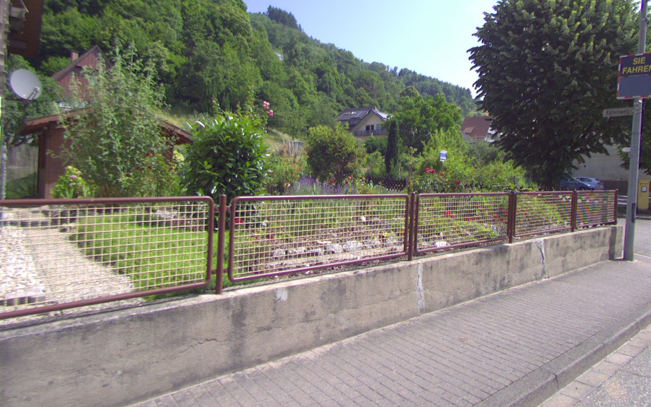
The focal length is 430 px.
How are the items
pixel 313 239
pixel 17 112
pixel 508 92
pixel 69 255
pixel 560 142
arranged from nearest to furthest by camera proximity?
1. pixel 69 255
2. pixel 313 239
3. pixel 508 92
4. pixel 560 142
5. pixel 17 112

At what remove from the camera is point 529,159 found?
19.7 meters

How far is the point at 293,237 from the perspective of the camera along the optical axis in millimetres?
6413

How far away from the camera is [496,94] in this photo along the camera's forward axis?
58.5 ft

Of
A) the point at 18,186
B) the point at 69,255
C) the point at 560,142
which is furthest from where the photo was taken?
the point at 560,142

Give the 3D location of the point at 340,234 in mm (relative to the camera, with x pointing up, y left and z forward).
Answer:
(-404, -214, 5985)

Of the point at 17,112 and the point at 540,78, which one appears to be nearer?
the point at 540,78

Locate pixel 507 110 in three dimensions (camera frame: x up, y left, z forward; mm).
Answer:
(3862, -7877, 18219)

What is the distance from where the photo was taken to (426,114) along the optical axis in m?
59.8

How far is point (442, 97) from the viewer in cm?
5880

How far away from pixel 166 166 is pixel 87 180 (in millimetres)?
1836

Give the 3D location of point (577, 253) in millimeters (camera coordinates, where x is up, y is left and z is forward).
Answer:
(-773, -4027, 6801)

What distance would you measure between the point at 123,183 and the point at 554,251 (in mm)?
6525

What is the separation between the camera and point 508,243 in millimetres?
5433

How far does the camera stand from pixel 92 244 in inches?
190

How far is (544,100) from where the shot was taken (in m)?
16.6

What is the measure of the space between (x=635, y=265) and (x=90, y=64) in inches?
392

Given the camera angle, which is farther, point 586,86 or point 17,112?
point 17,112

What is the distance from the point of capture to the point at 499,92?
17569mm

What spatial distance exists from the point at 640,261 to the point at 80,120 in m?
10.2

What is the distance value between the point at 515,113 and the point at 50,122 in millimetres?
17963

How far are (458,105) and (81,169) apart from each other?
59124 mm
